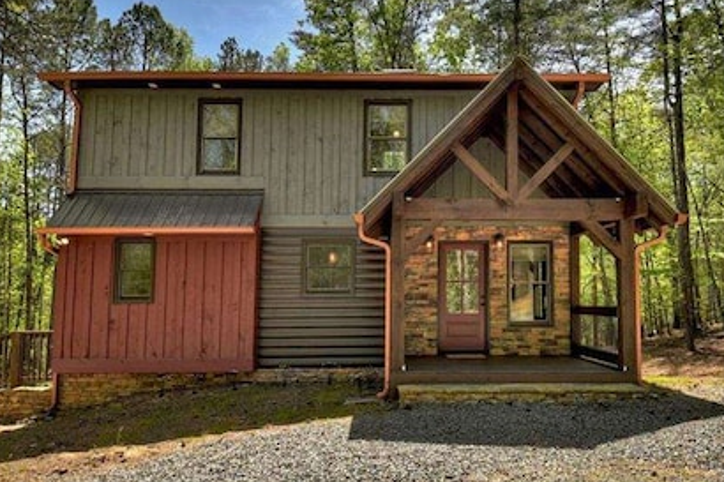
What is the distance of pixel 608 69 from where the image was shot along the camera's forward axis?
19.3m

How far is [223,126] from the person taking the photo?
35.2 feet

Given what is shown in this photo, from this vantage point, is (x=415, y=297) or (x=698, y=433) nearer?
(x=698, y=433)

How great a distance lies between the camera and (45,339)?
11.1 m

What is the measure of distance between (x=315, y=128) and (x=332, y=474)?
23.5 ft

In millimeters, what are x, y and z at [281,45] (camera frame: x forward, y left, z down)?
(26683, 3766, -9254)

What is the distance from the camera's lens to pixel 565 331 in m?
10.5

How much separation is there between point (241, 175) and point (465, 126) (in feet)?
15.7

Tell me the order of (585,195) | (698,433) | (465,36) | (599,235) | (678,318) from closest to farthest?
(698,433), (599,235), (585,195), (465,36), (678,318)

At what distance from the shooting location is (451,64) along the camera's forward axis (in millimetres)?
19767

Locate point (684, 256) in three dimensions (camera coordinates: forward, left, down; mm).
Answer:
(15121, -8788, 429)

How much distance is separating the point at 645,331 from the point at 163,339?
71.8 feet

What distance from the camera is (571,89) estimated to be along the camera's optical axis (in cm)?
1077

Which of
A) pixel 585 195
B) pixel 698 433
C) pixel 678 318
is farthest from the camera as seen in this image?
pixel 678 318

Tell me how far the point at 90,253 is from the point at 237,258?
258cm

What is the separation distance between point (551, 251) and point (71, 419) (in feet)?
28.9

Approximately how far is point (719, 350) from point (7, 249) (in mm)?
23248

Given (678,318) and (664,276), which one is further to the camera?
(678,318)

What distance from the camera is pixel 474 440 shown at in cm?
571

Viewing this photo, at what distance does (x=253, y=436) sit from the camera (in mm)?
6555

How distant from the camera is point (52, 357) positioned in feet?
33.0

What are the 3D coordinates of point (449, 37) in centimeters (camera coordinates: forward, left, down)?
(1963, -307, -711)

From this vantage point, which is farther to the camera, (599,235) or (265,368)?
(265,368)
